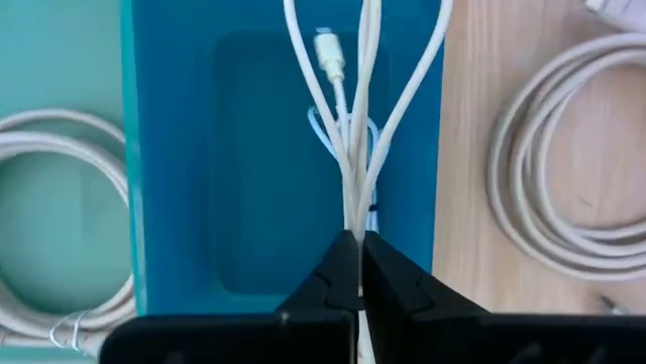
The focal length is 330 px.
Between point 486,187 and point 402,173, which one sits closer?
point 402,173

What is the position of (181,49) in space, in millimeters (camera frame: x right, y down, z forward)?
(-70, -66, 158)

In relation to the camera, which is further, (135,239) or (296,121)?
(296,121)

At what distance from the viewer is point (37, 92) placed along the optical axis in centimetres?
19.4

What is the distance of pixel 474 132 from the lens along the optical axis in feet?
0.654

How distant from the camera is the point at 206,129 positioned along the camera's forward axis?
18.9 centimetres

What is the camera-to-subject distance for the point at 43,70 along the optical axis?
193 millimetres

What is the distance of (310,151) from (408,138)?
0.060 meters

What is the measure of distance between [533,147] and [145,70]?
21.0 centimetres

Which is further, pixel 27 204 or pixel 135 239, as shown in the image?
pixel 27 204

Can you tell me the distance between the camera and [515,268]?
0.209 m

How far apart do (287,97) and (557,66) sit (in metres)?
0.159

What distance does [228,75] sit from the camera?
19.1 cm

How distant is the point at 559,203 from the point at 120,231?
0.909 ft

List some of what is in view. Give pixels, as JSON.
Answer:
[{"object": "white USB cable", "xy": [355, 152]}, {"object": "coiled white cable", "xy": [61, 233]}]

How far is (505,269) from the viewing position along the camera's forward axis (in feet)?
0.685

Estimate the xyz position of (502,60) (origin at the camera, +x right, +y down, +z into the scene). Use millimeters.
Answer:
(106, -75, 195)

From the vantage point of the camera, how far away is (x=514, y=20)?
0.631ft
